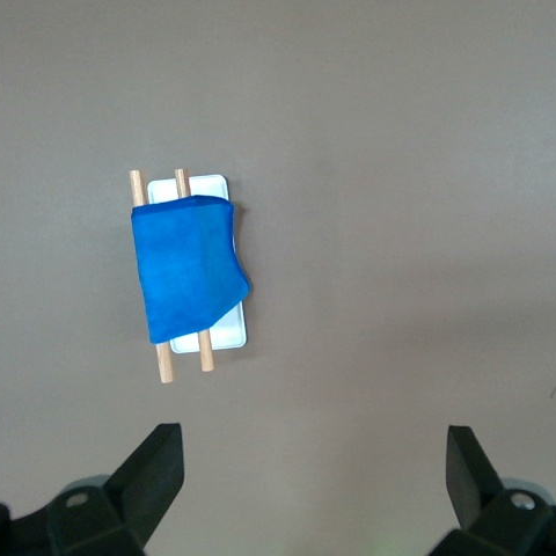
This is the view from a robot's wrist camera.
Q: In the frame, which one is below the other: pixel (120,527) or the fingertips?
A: Pixel (120,527).
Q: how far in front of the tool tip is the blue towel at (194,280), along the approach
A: 35.7 cm.
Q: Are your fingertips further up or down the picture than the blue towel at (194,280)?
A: Down.
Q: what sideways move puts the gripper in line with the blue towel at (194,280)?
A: 16.2 cm to the left.
